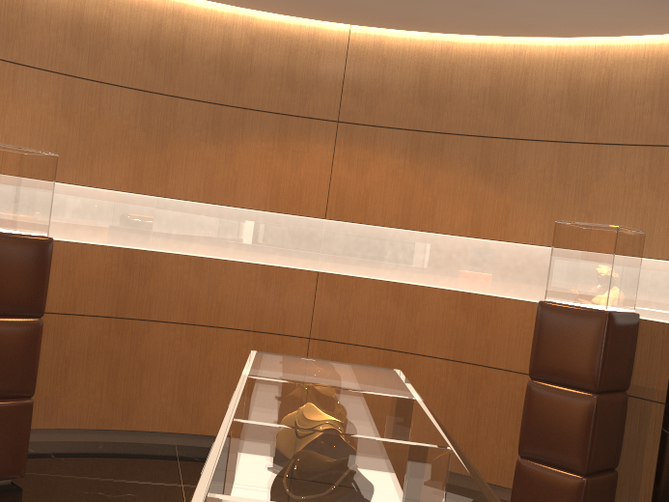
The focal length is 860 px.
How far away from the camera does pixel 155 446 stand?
6331mm

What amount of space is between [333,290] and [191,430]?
1512 mm

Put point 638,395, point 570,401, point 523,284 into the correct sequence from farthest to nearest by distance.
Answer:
point 523,284
point 638,395
point 570,401

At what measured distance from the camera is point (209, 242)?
641 cm

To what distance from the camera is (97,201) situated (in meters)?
6.06

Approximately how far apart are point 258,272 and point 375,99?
5.18 feet

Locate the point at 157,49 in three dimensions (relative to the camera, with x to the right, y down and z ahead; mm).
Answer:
(-1287, -1465, 6184)

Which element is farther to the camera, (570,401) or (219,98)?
(219,98)

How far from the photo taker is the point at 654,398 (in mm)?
5668

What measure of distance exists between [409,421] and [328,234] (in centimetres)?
417

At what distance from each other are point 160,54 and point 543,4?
8.82 feet

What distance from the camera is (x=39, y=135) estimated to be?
5.78m

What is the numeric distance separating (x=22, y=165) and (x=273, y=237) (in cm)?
214

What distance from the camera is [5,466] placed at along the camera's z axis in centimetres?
495

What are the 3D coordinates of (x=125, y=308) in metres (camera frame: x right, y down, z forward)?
(-1.53, 0.42, 6.21)

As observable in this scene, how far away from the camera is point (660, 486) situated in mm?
4557

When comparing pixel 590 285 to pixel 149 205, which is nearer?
pixel 590 285

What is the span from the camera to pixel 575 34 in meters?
5.95

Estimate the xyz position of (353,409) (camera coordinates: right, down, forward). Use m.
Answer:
(0.05, 0.46, 2.47)

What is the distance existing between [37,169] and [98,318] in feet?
4.97

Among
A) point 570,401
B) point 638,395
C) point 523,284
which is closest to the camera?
point 570,401

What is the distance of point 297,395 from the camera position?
8.43 ft

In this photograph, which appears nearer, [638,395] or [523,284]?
[638,395]
